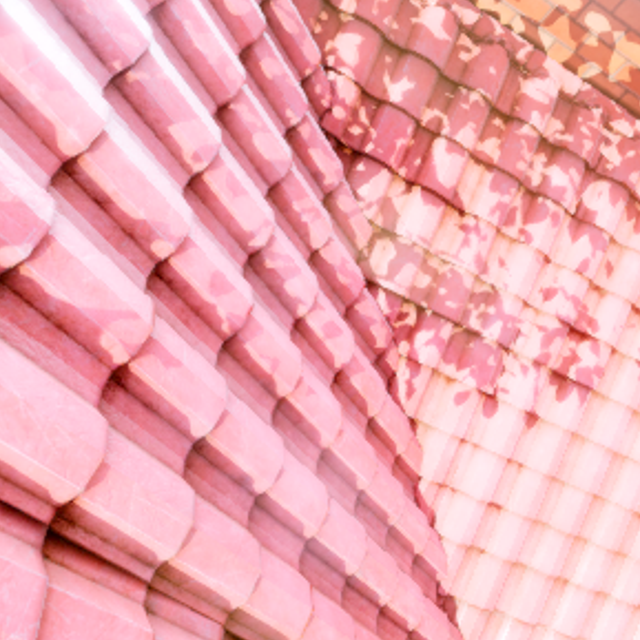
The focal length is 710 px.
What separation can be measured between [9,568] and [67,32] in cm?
139

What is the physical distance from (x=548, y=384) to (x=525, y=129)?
4.68 feet

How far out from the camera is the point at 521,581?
4.12 metres

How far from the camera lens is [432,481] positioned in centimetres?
385

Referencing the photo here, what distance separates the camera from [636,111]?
388cm

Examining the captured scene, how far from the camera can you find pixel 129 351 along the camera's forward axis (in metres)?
1.89

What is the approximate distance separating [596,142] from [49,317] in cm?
322

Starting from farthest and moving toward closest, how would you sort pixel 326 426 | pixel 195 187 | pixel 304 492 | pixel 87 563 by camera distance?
1. pixel 326 426
2. pixel 304 492
3. pixel 195 187
4. pixel 87 563

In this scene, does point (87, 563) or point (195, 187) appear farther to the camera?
point (195, 187)

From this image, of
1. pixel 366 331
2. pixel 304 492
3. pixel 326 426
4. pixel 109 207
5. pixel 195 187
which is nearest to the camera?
pixel 109 207

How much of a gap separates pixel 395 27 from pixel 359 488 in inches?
88.4

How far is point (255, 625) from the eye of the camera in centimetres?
227

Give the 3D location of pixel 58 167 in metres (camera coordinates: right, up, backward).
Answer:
(-0.65, 0.38, -1.87)

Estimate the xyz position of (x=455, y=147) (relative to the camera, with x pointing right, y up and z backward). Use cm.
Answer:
(71, 88, -365)

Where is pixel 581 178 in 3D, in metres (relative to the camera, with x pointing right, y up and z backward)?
(1.47, 0.78, -3.91)

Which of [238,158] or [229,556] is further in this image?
[238,158]

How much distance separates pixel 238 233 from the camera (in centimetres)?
256

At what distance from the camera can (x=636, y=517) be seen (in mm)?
4303

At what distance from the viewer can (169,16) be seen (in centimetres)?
240

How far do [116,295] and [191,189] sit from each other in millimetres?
674

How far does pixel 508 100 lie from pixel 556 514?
239 cm

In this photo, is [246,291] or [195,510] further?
[246,291]

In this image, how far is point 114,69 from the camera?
2.11m
